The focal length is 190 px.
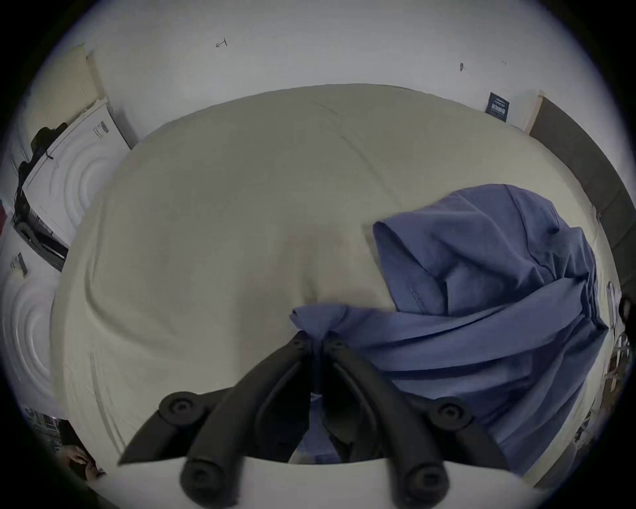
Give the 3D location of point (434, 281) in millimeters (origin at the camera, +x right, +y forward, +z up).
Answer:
(89, 125, -20)

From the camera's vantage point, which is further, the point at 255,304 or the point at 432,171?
the point at 432,171

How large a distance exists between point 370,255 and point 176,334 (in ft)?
0.548

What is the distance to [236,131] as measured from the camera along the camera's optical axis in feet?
0.928

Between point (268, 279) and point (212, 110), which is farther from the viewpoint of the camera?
point (212, 110)

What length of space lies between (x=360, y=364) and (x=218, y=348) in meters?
0.098

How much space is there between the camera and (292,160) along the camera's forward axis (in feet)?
0.668

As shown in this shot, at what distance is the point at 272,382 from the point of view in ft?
0.202

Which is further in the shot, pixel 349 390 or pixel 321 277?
pixel 321 277

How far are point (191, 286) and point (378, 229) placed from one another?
16.1 cm

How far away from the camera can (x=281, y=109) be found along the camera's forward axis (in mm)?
326

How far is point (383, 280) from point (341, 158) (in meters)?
0.149

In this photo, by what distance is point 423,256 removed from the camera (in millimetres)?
131

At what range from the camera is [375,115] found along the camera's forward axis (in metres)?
0.279

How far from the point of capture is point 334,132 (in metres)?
0.237

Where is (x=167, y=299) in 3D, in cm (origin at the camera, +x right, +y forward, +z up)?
(-13.4, 12.9, -3.9)

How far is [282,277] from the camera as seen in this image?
0.436ft
